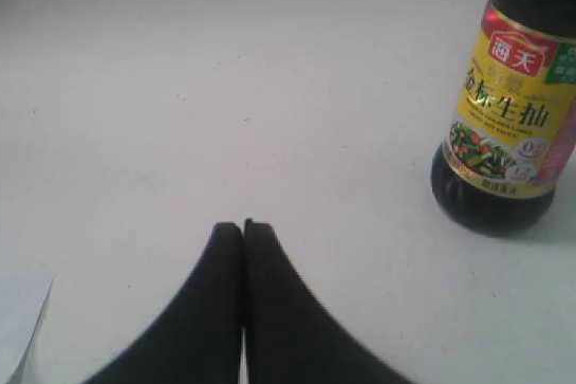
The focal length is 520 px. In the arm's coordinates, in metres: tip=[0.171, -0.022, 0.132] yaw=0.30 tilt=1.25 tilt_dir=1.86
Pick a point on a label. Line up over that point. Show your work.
Label: pixel (515, 110)
Where the gripper would land: below the picture
Offset right in the picture ≈ 0.132 m
Offset up in the picture ≈ 0.125 m
Picture right, in the arm's axes = (cos(yaw), sin(yaw)) = (cos(0.30), sin(0.30)) = (0.955, 0.296)
Picture up, in the arm's axes = (-sin(yaw), cos(yaw)) = (-0.296, 0.955)
Move = offset right × picture right + offset up × picture up = 0.132 × (0.955, 0.296) + 0.125 × (-0.296, 0.955) = (0.089, 0.158) m
Goal = tip + move = (0.171, -0.022) + (0.089, 0.158) = (0.260, 0.136) m
Length of the move = √(0.089² + 0.158²) = 0.181 m
Lined up before the move (within 0.02 m)? 0.181 ≥ 0.02, so no
